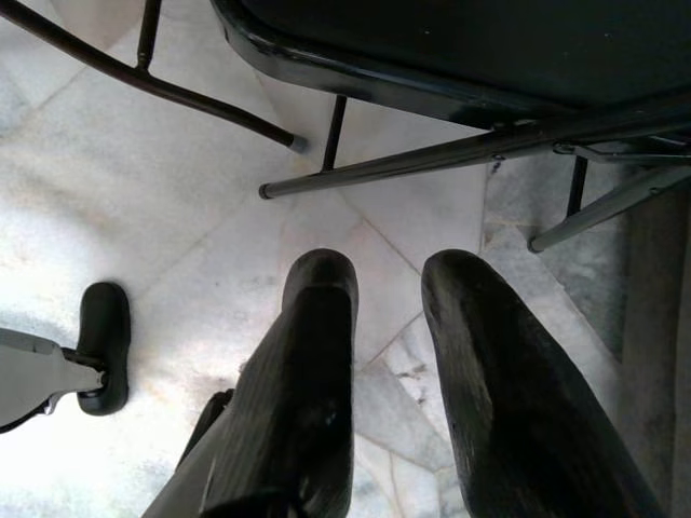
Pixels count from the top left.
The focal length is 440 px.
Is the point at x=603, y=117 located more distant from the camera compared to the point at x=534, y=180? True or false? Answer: False.
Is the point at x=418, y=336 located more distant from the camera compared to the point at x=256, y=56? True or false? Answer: True.
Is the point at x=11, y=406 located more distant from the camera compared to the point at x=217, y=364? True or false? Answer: False.
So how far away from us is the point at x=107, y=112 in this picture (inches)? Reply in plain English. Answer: Around 25.9 inches.
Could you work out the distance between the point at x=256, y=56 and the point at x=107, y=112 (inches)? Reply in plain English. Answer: ~19.7 inches
